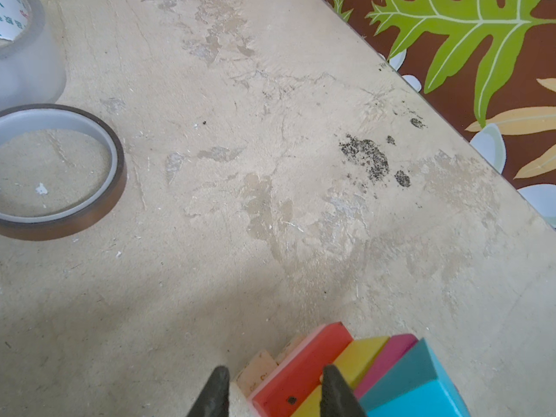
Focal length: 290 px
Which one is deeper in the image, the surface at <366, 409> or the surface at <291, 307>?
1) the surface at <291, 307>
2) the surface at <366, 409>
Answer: 1
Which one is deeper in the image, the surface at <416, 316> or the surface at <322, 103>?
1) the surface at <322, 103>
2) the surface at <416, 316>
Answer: 1
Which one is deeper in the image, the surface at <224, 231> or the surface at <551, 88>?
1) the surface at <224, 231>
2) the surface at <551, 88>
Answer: 2
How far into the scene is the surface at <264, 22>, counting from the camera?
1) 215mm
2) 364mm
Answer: 2
